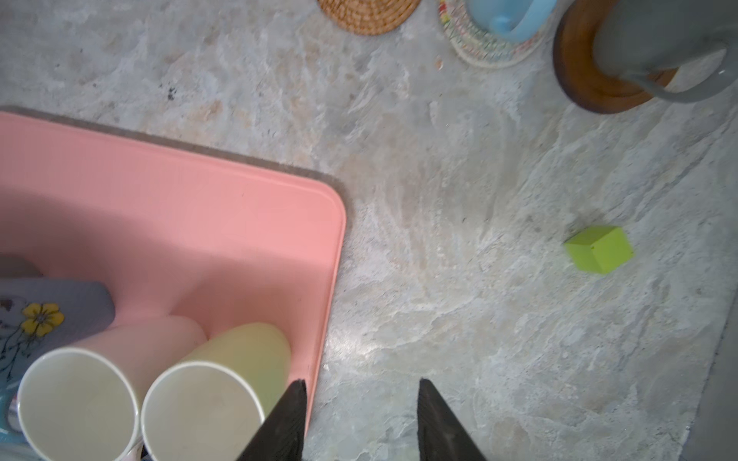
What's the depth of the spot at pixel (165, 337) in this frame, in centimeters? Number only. 21.8
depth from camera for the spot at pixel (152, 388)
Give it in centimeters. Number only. 16.8
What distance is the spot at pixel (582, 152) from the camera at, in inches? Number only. 9.9
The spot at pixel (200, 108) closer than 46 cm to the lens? yes
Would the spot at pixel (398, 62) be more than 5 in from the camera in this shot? yes
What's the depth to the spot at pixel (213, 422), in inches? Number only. 8.2
